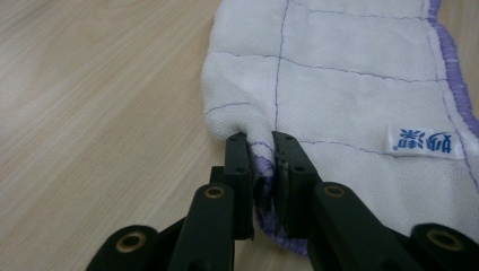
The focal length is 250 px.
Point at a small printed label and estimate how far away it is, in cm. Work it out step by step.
Pixel: (411, 141)
Opposite edges: (388, 140), (459, 144)
Size in the image = √((459 − 388)² + (144 − 140)²) = 71 px
True size ≈ 2.7 cm
Distance = focal length × true size ÷ size in the image = 250 × 2.7 ÷ 71 = 9.5 cm
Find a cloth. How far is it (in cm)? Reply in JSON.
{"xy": [328, 71], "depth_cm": 13.5}
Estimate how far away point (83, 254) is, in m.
0.10
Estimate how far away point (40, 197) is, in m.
0.11
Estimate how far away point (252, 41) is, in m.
0.15
